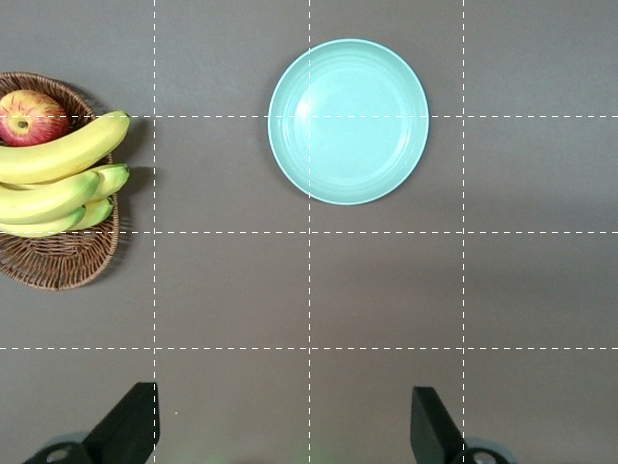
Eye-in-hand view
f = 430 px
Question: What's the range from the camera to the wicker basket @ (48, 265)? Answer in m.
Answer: 0.598

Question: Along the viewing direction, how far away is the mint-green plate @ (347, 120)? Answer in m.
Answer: 0.557

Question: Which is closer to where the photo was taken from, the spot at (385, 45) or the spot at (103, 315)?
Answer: spot at (385, 45)

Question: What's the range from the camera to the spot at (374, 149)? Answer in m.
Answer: 0.562

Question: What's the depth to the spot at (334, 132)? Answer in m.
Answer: 0.560

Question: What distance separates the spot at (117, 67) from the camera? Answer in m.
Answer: 0.553

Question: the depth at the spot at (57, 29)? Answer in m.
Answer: 0.545

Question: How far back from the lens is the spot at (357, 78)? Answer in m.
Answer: 0.545

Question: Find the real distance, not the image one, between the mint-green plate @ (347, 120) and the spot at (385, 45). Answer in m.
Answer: 0.101

